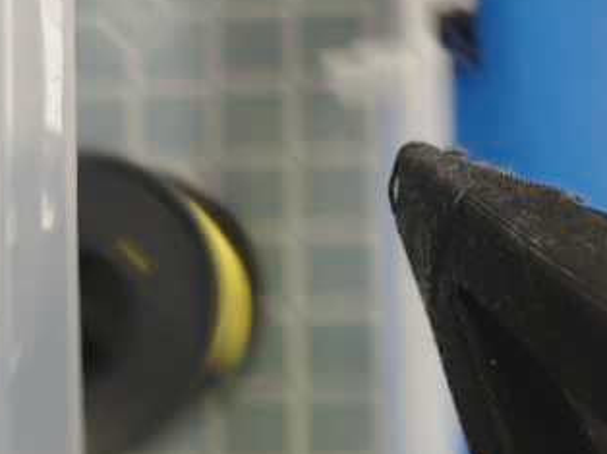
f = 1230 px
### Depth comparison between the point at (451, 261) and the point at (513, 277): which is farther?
Farther: the point at (451, 261)

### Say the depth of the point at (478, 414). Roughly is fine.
About 0.14 m from the camera.

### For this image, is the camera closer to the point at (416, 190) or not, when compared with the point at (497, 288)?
no

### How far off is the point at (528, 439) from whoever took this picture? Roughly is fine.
I'd estimate 0.13 m.

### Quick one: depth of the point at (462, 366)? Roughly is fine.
Roughly 0.14 m from the viewpoint.

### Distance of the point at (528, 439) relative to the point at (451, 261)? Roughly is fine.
Around 0.02 m.

